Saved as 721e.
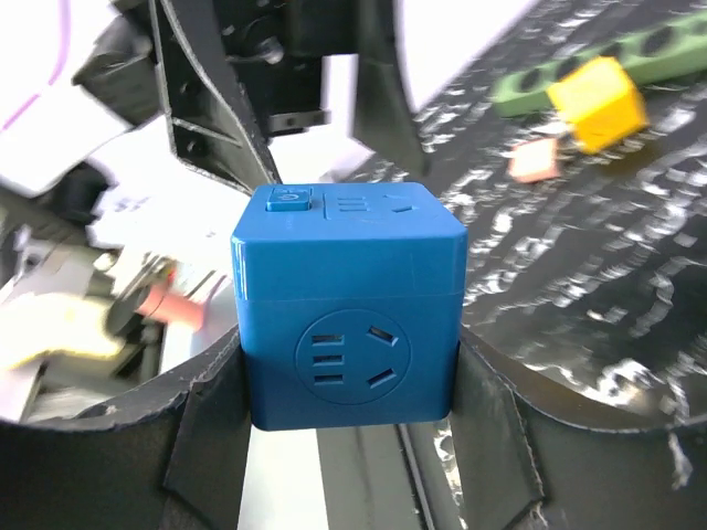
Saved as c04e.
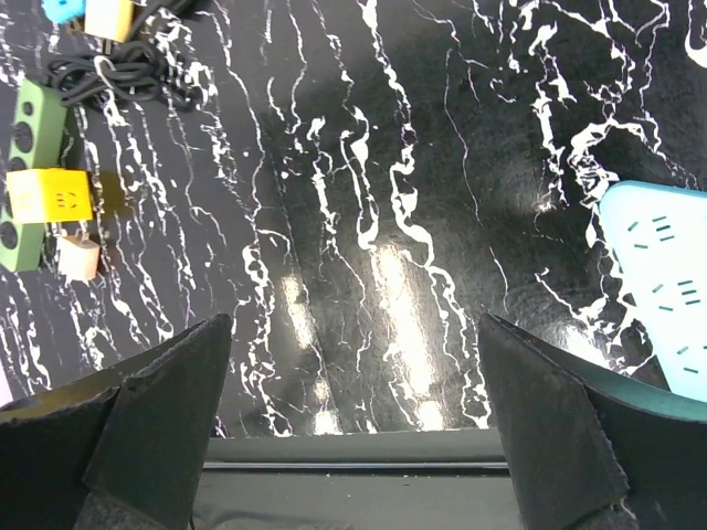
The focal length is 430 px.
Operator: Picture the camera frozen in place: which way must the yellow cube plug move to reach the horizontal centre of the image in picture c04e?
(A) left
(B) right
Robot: (B) right
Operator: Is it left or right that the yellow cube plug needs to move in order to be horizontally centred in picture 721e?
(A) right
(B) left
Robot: (B) left
